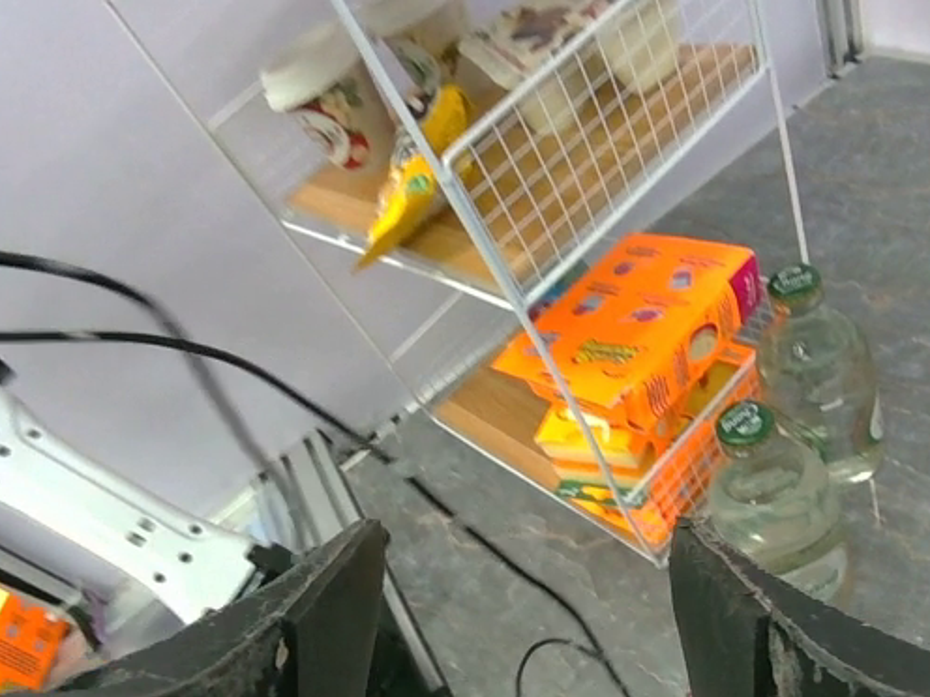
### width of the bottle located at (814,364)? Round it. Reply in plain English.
0.06 m, roughly.

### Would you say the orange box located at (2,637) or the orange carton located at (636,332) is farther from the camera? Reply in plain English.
The orange box is the more distant one.

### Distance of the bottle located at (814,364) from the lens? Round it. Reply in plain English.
Roughly 0.40 m from the viewpoint.

